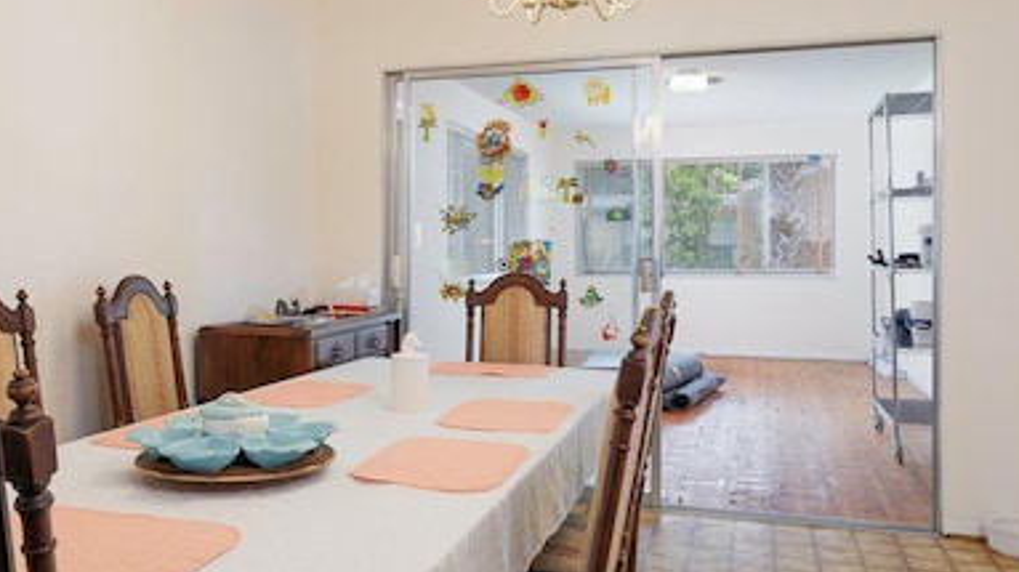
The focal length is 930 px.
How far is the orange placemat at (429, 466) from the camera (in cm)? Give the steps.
Opposite edges: (362, 460), (518, 470)
Physical size ≈ 30.8 cm
Size in the image = √((518 − 362)² + (470 − 460)²) = 156 px
Distance from the camera = focal length × physical size / size in the image = 930 × 30.8 / 156 = 183.6 cm
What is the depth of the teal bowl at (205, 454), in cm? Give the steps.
Opposite edges: (159, 454), (240, 454)
Physical size ≈ 15.0 cm
Size in the image = 240 − 159 = 81 px
Distance from the camera = focal length × physical size / size in the image = 930 × 15.0 / 81 = 172.2 cm
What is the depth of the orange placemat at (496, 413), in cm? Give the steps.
Opposite edges: (443, 414), (565, 418)
Physical size ≈ 30.9 cm
Size in the image = √((565 − 443)² + (418 − 414)²) = 122 px
Distance from the camera = focal length × physical size / size in the image = 930 × 30.9 / 122 = 235.5 cm
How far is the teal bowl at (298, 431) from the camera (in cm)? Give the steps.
Opposite edges: (268, 429), (336, 429)
Physical size ≈ 13.9 cm
Size in the image = 336 − 268 = 68 px
Distance from the camera = focal length × physical size / size in the image = 930 × 13.9 / 68 = 190.1 cm
